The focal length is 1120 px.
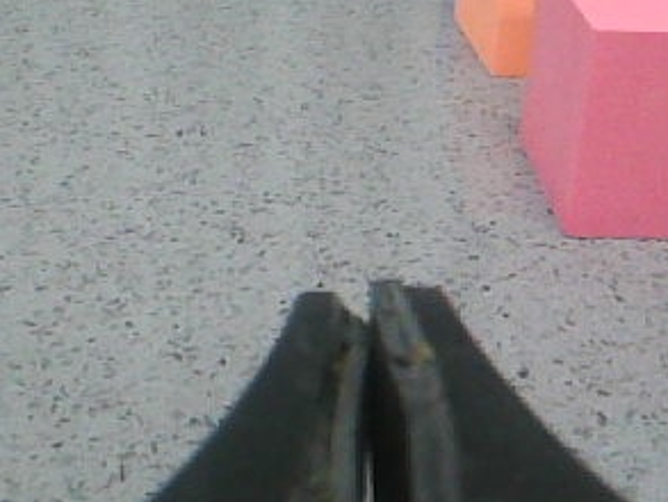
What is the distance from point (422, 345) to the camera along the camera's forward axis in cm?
10.1

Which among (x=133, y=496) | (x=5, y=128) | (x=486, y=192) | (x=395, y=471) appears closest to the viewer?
(x=395, y=471)

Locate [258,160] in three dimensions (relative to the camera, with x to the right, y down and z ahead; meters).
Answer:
(-0.022, -0.027, 0.333)

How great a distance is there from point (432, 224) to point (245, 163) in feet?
0.205

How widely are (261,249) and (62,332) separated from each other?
5.6cm

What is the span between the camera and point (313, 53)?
409mm

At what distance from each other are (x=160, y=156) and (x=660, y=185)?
144 millimetres

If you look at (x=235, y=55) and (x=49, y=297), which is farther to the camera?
(x=235, y=55)

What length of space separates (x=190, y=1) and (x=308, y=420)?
1.260 ft

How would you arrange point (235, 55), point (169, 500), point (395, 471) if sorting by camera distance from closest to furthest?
point (169, 500) → point (395, 471) → point (235, 55)

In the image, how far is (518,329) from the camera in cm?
26.7

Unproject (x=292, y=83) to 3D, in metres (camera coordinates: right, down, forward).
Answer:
(-0.014, -0.058, 0.384)

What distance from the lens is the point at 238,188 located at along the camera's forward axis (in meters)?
0.319

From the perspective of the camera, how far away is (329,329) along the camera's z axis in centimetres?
10.6

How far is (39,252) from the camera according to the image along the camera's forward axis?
286mm

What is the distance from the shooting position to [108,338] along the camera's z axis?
0.846ft

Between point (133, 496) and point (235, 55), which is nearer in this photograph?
point (133, 496)

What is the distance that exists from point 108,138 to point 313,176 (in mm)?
66

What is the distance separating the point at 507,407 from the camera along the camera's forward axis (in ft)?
0.296

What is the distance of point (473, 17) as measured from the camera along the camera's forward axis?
0.419m

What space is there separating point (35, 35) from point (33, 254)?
153mm

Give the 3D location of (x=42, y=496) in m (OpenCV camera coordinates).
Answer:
(-0.054, 0.045, 0.217)

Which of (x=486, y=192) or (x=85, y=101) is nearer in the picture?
(x=486, y=192)
